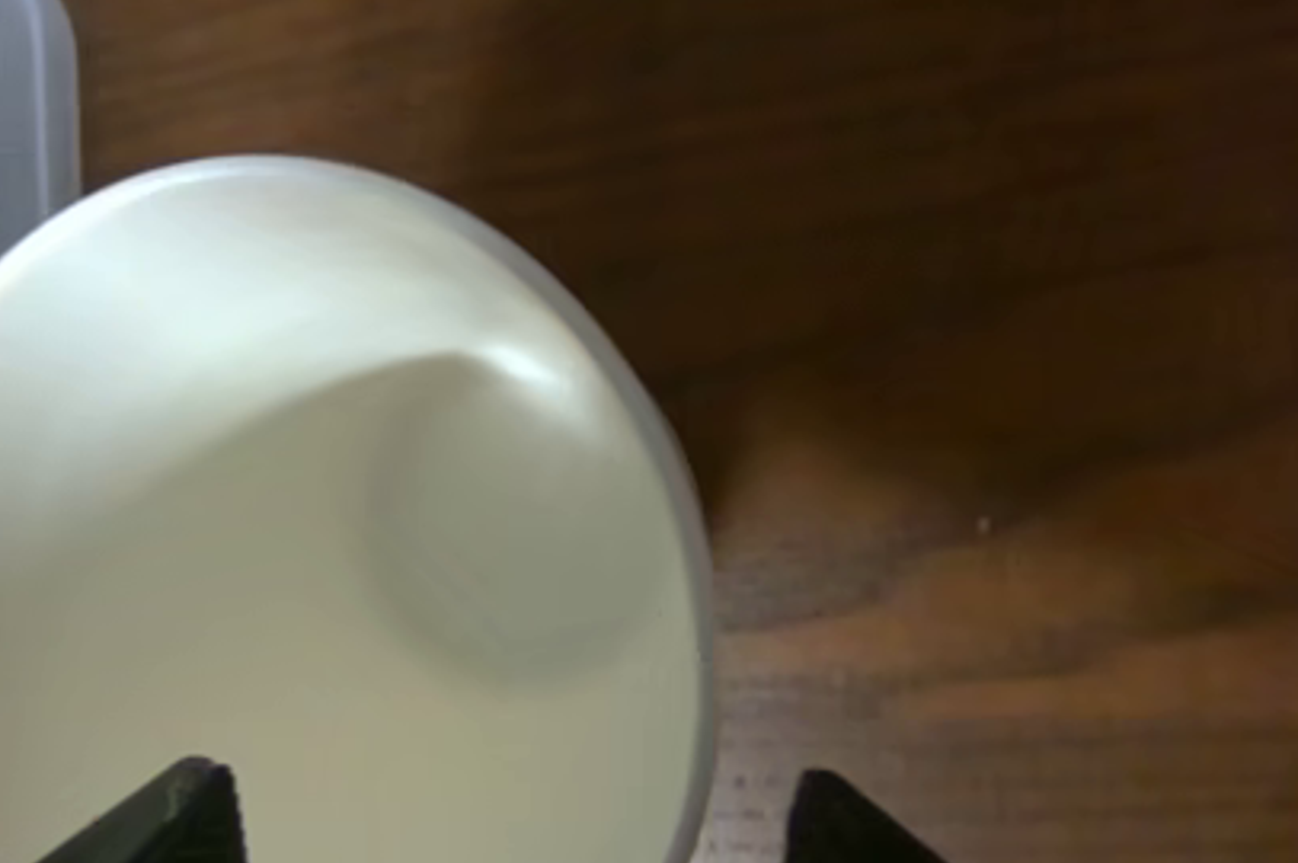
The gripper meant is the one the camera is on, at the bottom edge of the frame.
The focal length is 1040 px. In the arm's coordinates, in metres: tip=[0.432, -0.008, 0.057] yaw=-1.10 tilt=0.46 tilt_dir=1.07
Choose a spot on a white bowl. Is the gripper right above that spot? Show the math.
White bowl: pixel (292, 541)
Spot straight below the gripper: (610, 690)
Offset right in the picture ≈ -0.044 m
Offset up in the picture ≈ 0.022 m
Picture right, in the arm's axes = (cos(yaw), sin(yaw)) = (cos(-1.10), sin(-1.10)) = (0.454, -0.891)
Picture up, in the arm's axes = (-sin(yaw), cos(yaw)) = (0.891, 0.454)
Move = offset right * picture right + offset up * picture up = -0.044 * (0.454, -0.891) + 0.022 * (0.891, 0.454) = (0.000, 0.049) m
Goal = tip + move = (0.432, -0.008) + (0.000, 0.049) = (0.432, 0.041) m
Length of the move = sqrt(0.000^2 + 0.049^2) = 0.049 m
Lined up (within 0.02 m)? 0.049 >= 0.02, so no
